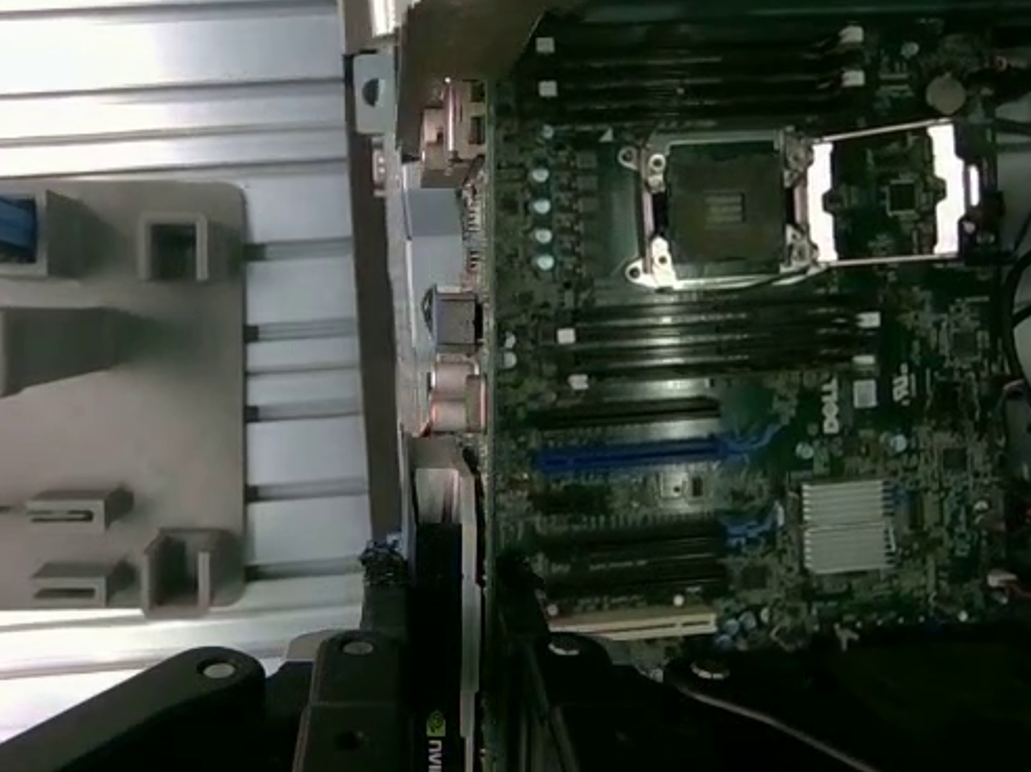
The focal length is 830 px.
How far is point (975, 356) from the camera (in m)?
0.409
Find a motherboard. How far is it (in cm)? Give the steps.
Pixel: (739, 237)
Edge pixels: (726, 32), (750, 646)
Span in the image = √((750 - 726)² + (646 - 32)²) = 614 px
Real span ≈ 30.2 cm
Depth = focal length × real span / span in the image = 830 × 30.2 / 614 = 40.8 cm
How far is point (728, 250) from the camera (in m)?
0.399
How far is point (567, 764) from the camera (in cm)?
8.0
